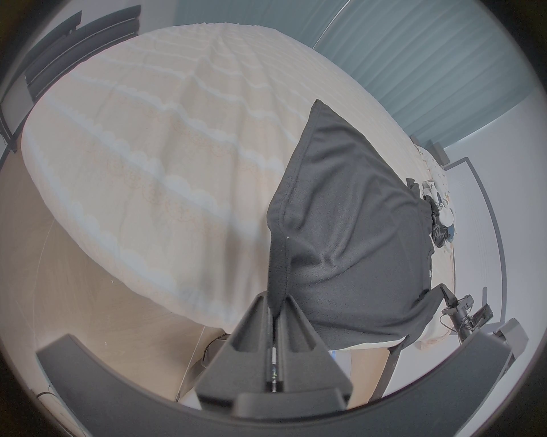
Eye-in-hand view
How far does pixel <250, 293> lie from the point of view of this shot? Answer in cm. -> 11.9
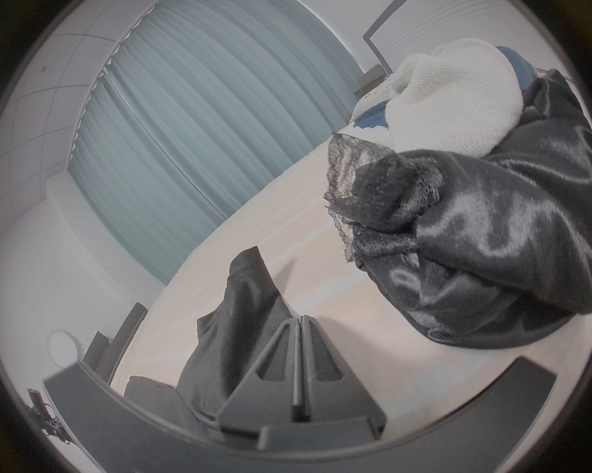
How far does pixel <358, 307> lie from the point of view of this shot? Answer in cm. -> 8.4
